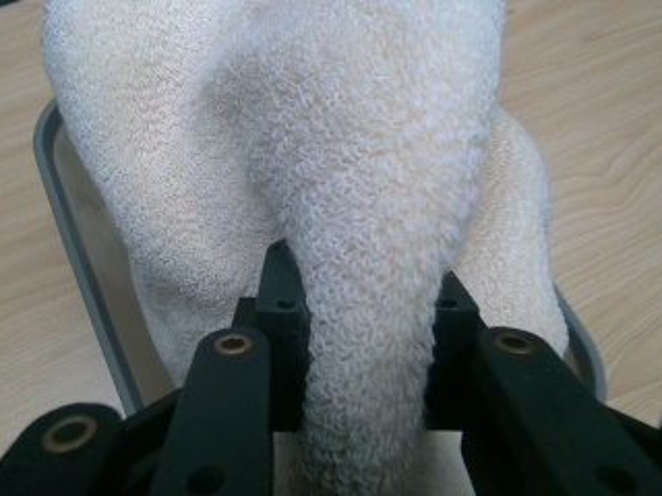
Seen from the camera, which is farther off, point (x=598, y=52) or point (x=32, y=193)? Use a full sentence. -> In terms of distance to the camera, between point (x=598, y=52) and point (x=32, y=193) the larger belongs to point (x=598, y=52).
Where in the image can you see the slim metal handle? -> I can't spot any slim metal handle.
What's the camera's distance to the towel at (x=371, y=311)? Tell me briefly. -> The depth of the towel at (x=371, y=311) is 0.074 m.
